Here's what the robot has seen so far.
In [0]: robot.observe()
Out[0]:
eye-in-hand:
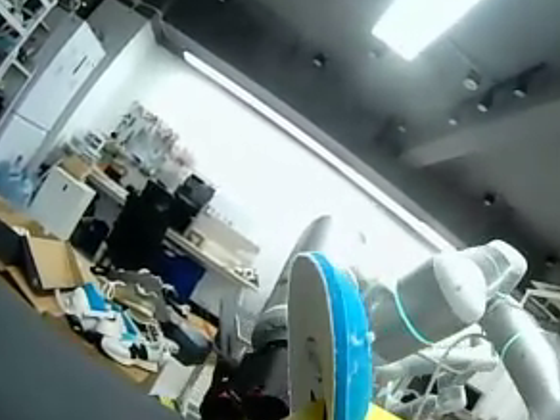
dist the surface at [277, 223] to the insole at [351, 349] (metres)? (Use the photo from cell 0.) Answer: Approx. 4.86 meters.
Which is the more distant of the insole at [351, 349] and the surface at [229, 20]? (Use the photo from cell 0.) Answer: The surface at [229, 20].
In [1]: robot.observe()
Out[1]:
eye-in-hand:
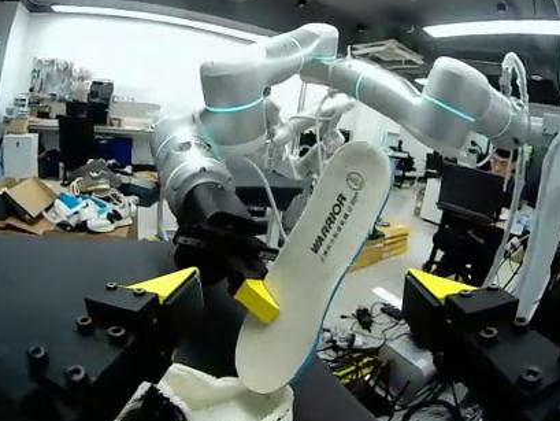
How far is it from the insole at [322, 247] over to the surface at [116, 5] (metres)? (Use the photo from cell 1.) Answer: Approx. 4.90 meters.
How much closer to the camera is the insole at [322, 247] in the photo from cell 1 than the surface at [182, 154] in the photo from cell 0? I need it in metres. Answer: 4.75 meters.
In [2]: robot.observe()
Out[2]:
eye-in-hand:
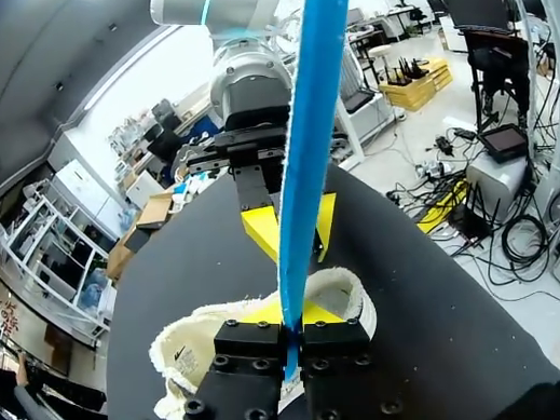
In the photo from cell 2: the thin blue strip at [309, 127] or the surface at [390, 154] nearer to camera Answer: The thin blue strip at [309, 127].
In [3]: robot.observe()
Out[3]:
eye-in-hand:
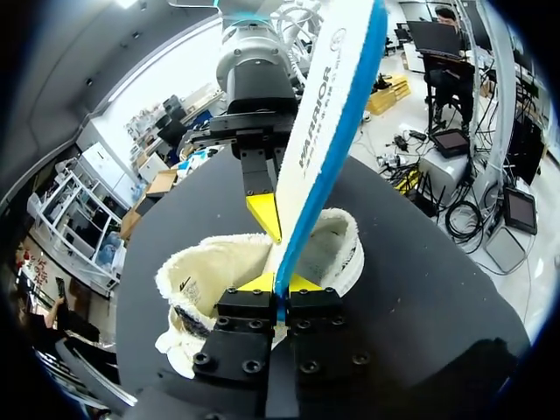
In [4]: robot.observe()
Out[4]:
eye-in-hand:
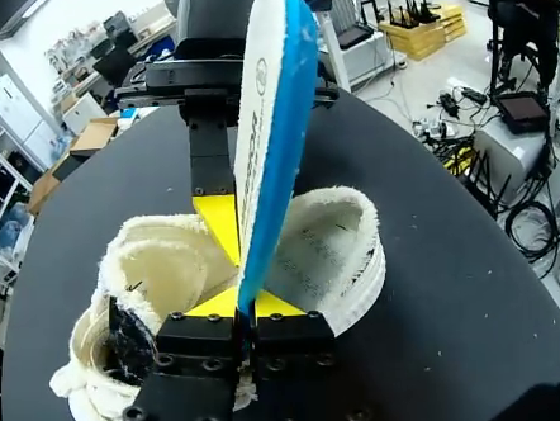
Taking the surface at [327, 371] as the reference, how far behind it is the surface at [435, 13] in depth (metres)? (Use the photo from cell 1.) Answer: Approx. 2.99 meters.
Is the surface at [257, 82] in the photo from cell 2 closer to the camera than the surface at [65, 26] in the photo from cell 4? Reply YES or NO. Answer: YES.
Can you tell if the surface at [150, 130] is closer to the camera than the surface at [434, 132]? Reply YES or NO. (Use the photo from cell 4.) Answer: YES.
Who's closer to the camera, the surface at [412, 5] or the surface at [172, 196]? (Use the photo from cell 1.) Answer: The surface at [172, 196].
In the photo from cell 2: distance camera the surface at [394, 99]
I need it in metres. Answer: Approx. 1.70 meters.
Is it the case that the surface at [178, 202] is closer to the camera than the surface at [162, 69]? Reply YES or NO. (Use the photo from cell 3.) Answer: YES.
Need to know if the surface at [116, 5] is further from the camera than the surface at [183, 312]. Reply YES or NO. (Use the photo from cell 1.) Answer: YES.
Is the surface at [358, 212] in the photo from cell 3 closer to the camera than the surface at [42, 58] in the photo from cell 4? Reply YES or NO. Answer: YES.
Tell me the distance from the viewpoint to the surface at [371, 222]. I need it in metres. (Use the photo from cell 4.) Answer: Approx. 0.14 meters.
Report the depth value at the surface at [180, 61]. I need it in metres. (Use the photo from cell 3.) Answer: Approx. 2.81 meters.
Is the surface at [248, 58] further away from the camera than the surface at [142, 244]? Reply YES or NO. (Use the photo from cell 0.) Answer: YES.
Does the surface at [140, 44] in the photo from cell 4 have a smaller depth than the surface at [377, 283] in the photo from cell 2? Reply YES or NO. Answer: NO.
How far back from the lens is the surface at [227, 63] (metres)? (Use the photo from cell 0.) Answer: Approx. 4.63 meters.
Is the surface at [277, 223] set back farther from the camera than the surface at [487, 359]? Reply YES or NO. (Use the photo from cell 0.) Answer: YES.
